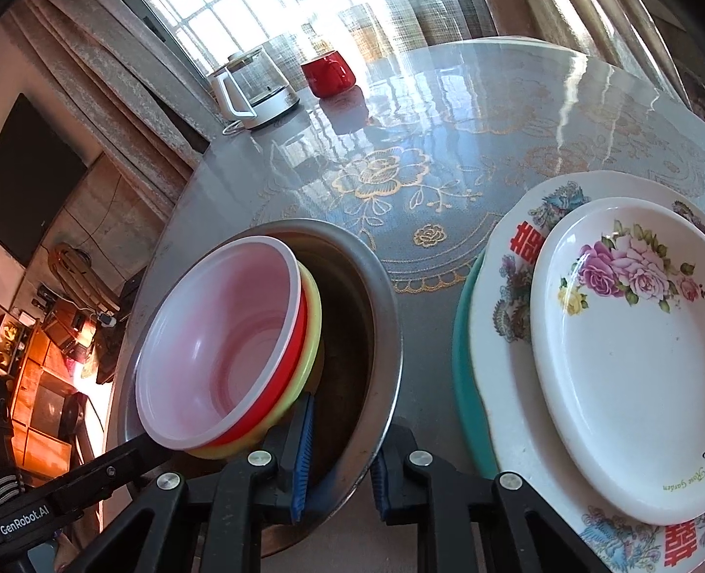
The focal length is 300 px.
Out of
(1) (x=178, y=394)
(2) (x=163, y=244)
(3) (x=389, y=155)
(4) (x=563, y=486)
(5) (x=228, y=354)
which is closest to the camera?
(4) (x=563, y=486)

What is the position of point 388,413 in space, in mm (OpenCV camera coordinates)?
(11, 38, 84)

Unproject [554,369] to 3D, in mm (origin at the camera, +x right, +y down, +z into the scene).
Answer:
(69, 26, 83)

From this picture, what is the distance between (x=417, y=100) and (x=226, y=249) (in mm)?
346

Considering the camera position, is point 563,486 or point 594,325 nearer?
point 563,486

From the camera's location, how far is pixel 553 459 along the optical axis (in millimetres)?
68

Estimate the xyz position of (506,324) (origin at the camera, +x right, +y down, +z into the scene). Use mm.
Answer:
(59, 13, 102)

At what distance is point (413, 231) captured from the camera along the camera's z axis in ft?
0.66

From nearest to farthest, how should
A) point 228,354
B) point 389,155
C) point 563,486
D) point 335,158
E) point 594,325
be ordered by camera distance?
point 563,486, point 594,325, point 228,354, point 389,155, point 335,158

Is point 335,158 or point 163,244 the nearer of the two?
point 335,158

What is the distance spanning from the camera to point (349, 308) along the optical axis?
13.5 centimetres

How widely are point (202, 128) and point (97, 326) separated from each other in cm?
139.6

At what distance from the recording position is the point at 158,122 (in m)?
0.71

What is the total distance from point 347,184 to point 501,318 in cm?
20.5

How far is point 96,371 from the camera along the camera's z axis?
1063 millimetres

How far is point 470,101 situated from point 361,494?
1.324 ft

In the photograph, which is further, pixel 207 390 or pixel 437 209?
pixel 437 209

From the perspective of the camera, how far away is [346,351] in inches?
5.07

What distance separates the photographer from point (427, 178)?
232 mm

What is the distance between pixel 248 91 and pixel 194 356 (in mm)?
565

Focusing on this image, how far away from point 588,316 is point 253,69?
652 millimetres

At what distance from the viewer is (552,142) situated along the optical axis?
0.21 m

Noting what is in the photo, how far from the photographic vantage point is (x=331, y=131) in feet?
1.22
